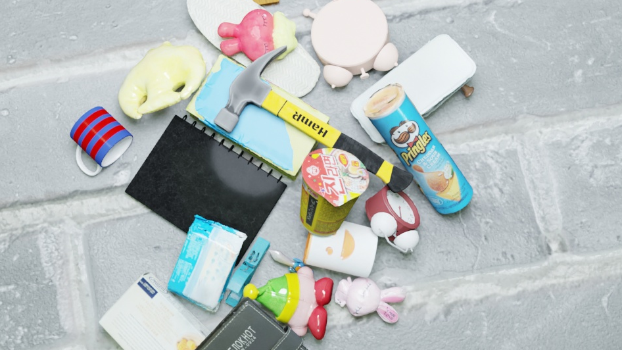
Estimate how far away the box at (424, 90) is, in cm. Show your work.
Endpoints: (363, 130), (465, 51)
Physical size ≈ 21.4 cm
Apparent size = √((465 - 363)² + (130 - 51)²) = 129 px
Focal length ≈ 600 px
Distance = focal length × physical size / apparent size = 600 × 21.4 / 129 = 99.5 cm
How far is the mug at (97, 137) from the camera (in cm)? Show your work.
Endpoints: (78, 167), (121, 124)
Physical size ≈ 10.5 cm
Apparent size = √((121 - 78)² + (167 - 124)²) = 61 px
Distance = focal length × physical size / apparent size = 600 × 10.5 / 61 = 103.3 cm
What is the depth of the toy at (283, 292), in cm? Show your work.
Endpoints: (248, 283), (323, 336)
Physical size ≈ 14.7 cm
Apparent size = √((323 - 248)² + (336 - 283)²) = 92 px
Distance = focal length × physical size / apparent size = 600 × 14.7 / 92 = 95.9 cm
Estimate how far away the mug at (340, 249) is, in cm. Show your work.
Endpoints: (307, 238), (375, 254)
Physical size ≈ 11.4 cm
Apparent size = √((375 - 307)² + (254 - 238)²) = 70 px
Distance = focal length × physical size / apparent size = 600 × 11.4 / 70 = 97.7 cm
